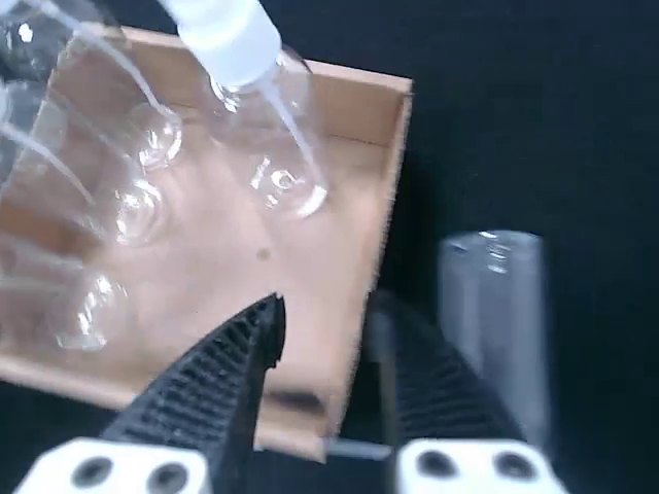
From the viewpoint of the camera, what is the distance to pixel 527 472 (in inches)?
2.96

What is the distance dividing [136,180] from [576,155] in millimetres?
218

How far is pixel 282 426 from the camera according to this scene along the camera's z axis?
0.562 ft

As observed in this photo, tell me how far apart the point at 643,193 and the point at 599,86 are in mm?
59

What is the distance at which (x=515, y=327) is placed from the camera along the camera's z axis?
208 mm

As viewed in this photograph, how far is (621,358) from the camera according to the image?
0.205 metres

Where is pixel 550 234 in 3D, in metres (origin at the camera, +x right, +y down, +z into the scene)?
(0.107, -0.003, 0.221)

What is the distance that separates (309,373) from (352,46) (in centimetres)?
17.0

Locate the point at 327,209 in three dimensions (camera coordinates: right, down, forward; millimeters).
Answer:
(2, -15, 226)

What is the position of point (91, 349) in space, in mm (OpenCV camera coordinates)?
(-109, 51, 219)

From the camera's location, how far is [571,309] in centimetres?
21.2

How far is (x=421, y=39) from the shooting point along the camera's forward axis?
9.83 inches

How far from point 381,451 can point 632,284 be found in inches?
5.33

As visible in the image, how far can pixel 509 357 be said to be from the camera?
205 millimetres

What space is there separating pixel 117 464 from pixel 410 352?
6.2 cm

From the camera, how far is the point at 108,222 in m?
0.232

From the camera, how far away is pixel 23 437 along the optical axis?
21.6cm

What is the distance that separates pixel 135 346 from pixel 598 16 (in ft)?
0.945
